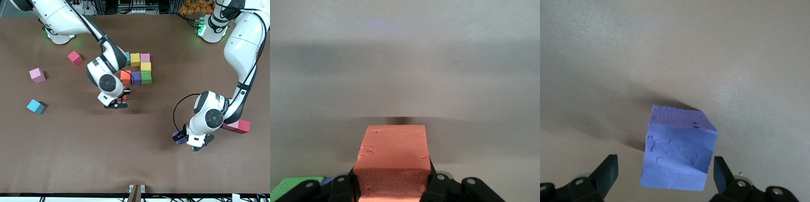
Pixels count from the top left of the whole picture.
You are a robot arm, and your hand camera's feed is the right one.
> In the end effector frame, what up/down move lines me up with the loose purple block at column 676, row 154?
up 21 millimetres
> Lateral offset direction of the loose purple block at column 676, row 154 relative to the TCP: left or right?
right
